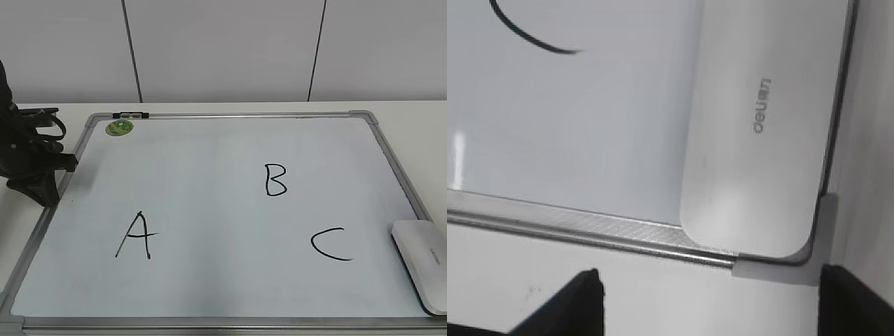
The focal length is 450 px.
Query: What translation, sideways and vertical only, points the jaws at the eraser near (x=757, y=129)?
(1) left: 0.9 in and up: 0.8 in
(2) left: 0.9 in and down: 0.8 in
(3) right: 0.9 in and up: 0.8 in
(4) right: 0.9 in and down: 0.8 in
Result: (3) right: 0.9 in and up: 0.8 in
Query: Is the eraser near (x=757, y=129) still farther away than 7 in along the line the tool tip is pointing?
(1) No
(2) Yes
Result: (1) No
